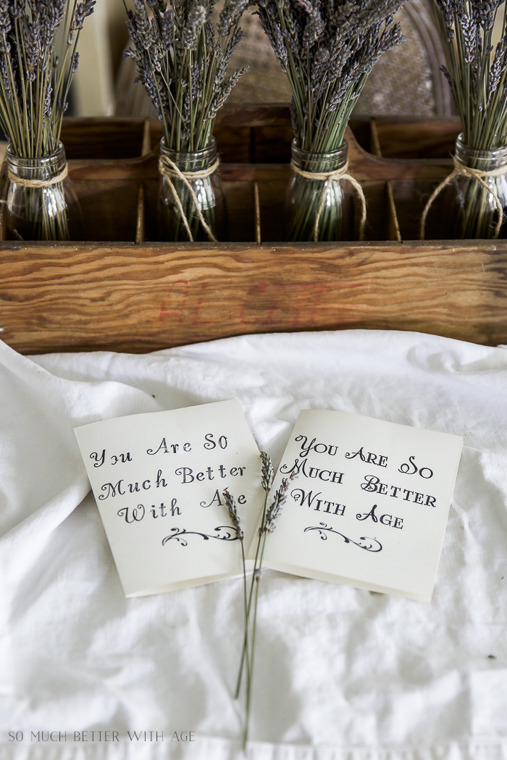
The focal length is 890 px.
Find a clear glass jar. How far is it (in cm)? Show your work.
Pixel: (188, 206)
Edges: (190, 153), (193, 239)
Span in the image = √((193 - 190)² + (239 - 153)²) = 86 px
Actual span ≈ 8.0 cm
Depth = focal length · actual span / span in the image = 890 · 8.0 / 86 = 82.8 cm
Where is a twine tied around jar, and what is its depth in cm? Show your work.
Pixel: (185, 178)
Edges: (166, 155), (212, 242)
Span in the image = √((212 - 166)² + (242 - 155)²) = 98 px
Actual span ≈ 8.7 cm
Depth = focal length · actual span / span in the image = 890 · 8.7 / 98 = 79.0 cm
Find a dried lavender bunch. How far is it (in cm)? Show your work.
Pixel: (257, 575)
Edges: (243, 748), (268, 457)
Span in the image = √((268 - 243)² + (748 - 457)²) = 292 px
Actual span ≈ 22.1 cm
Depth = focal length · actual span / span in the image = 890 · 22.1 / 292 = 67.4 cm
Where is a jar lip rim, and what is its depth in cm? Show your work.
Pixel: (35, 157)
Edges: (5, 155), (64, 153)
Span in the image = √((64 - 5)² + (155 - 153)²) = 59 px
Actual span ≈ 5.2 cm
Depth = focal length · actual span / span in the image = 890 · 5.2 / 59 = 78.4 cm
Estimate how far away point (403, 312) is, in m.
0.829
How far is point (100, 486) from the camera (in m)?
0.707
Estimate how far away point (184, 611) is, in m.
0.648
